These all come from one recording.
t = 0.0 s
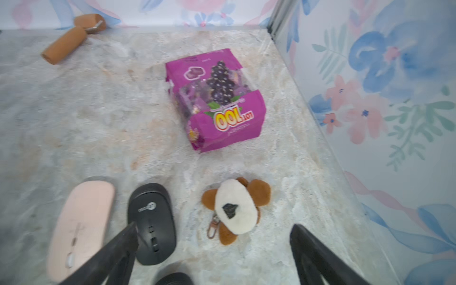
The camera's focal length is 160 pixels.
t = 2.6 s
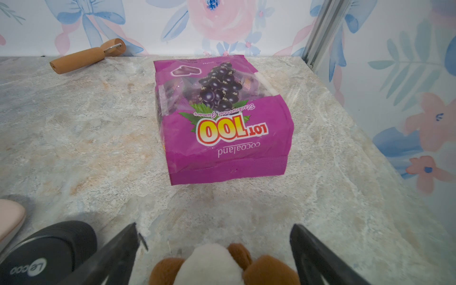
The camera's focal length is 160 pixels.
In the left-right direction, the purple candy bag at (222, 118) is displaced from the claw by 0.3 cm to the right.
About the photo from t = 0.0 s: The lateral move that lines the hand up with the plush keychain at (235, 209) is 2.4 cm to the right.
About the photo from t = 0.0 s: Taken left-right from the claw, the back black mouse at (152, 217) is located 8.9 cm to the left.
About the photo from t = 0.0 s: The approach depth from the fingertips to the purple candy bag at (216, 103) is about 19.9 cm.
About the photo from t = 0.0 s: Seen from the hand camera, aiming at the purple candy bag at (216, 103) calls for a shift up.
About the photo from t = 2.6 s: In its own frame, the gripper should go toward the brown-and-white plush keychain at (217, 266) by 0.1 cm to the left and 3.6 cm down.
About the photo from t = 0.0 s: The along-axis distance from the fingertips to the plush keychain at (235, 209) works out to 10.7 cm.
